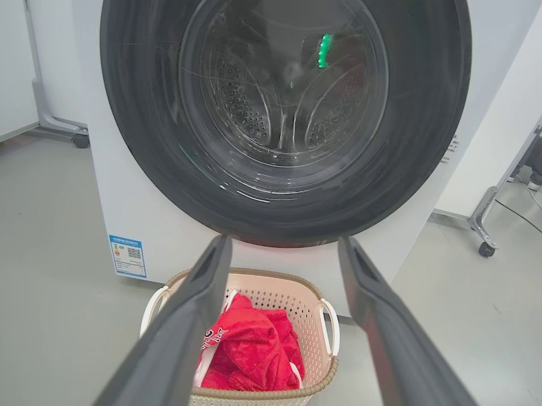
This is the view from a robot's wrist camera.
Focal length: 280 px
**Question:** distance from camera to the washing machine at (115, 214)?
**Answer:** Approximately 0.494 meters

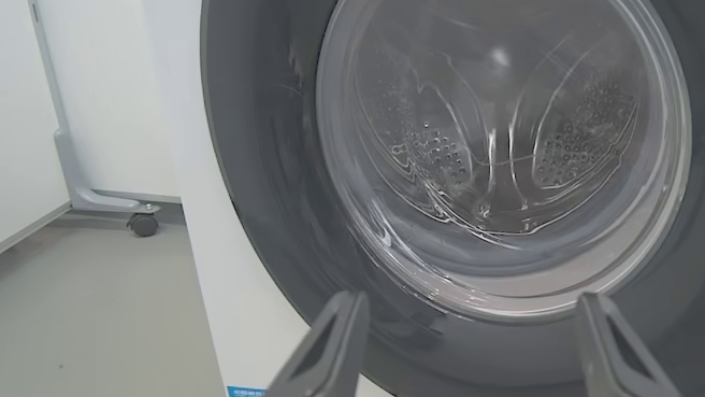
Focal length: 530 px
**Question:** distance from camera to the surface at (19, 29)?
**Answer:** Approximately 1.119 meters

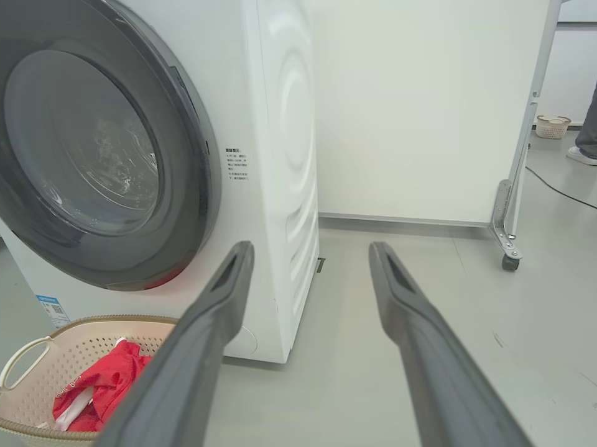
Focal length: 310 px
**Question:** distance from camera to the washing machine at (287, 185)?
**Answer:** Approximately 0.548 meters

